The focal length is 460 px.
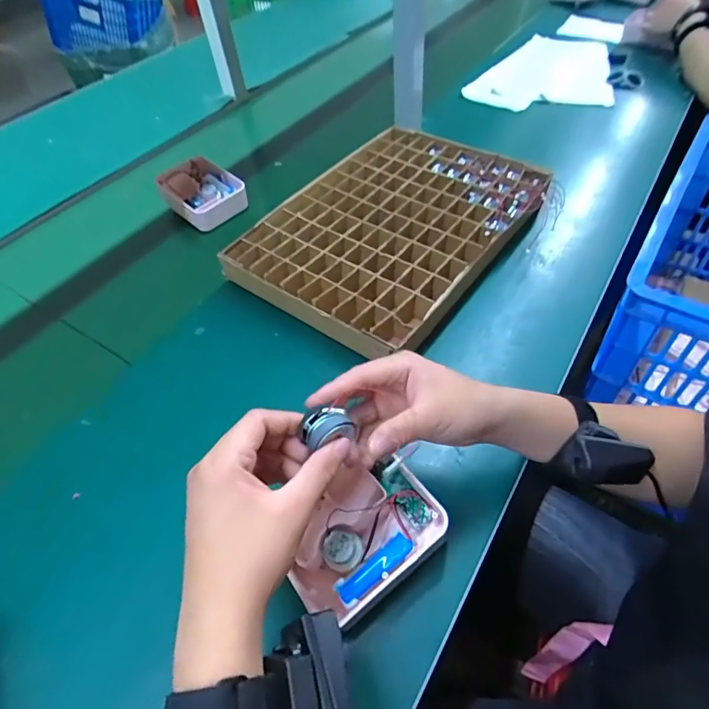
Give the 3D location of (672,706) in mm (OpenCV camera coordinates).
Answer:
(168, 186, 241)

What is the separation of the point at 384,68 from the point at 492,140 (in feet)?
1.036

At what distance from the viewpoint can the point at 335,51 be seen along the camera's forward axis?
1.153 m

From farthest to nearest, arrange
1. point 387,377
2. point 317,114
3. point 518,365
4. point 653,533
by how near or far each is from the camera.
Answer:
point 317,114
point 653,533
point 518,365
point 387,377

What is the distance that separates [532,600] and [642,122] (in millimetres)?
1047

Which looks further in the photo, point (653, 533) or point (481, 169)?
point (481, 169)

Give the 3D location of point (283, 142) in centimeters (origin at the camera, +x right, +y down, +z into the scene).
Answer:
(-16.2, -48.7, 104.3)

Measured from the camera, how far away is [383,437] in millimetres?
316

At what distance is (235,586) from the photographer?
0.792 ft

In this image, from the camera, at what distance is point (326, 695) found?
24.2 centimetres

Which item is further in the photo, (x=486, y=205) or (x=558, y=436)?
(x=486, y=205)

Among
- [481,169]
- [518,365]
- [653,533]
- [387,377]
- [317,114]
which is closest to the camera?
[387,377]

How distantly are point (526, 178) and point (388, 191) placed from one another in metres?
0.205

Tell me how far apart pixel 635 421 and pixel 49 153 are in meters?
1.131

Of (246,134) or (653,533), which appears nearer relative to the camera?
(653,533)

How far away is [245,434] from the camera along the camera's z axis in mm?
287

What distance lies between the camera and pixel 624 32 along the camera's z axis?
3.755 feet

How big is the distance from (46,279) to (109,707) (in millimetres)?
568

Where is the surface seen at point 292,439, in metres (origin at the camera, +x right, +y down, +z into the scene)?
(-0.044, 0.060, 0.323)

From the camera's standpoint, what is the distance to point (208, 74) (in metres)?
1.005

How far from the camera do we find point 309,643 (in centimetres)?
25.4

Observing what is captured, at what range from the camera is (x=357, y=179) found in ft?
2.268

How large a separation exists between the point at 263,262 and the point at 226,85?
0.630m
